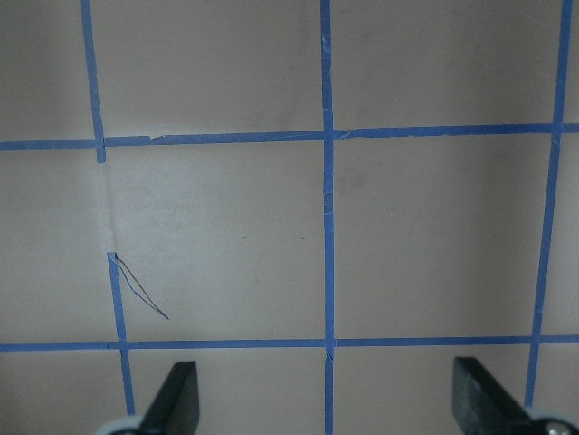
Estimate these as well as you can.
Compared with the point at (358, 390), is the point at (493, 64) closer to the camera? yep
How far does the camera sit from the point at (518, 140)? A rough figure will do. 440 mm
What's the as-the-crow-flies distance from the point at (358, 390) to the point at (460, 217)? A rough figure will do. 236 mm
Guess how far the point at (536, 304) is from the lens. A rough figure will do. 477 mm
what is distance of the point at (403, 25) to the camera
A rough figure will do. 419 mm
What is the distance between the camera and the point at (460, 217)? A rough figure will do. 459 mm
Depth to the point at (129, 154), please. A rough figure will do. 454 mm
